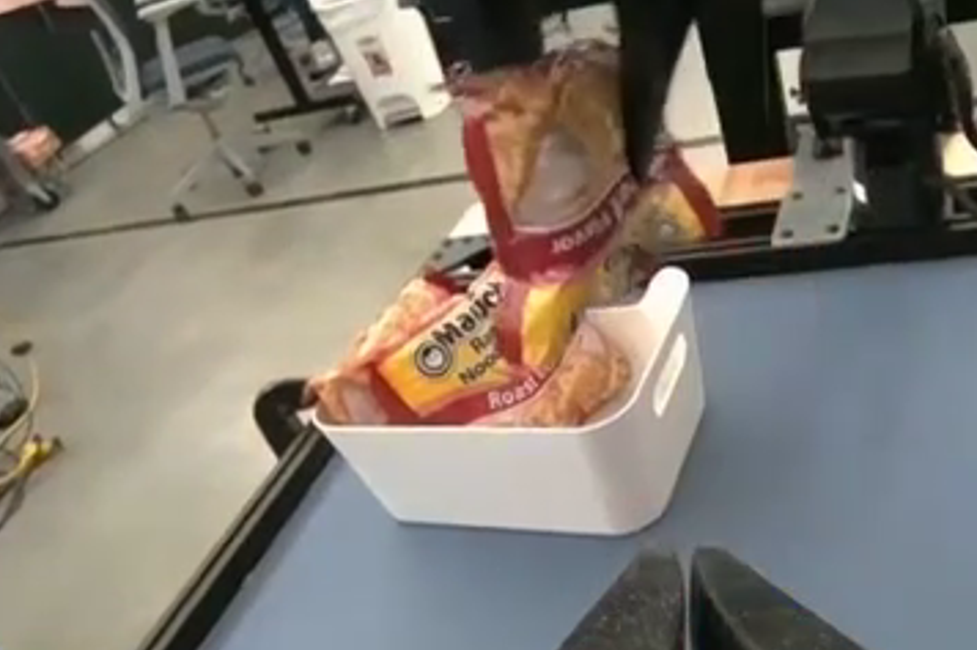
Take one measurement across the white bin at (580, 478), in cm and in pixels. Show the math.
True span ≈ 19.5 cm
Opposite edges: (390, 515), (701, 377)
Span in pixels = sqrt((701 - 390)^2 + (515 - 377)^2) = 340 px
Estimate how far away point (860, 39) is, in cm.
49.0
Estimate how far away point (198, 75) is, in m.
3.770
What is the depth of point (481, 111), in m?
0.288
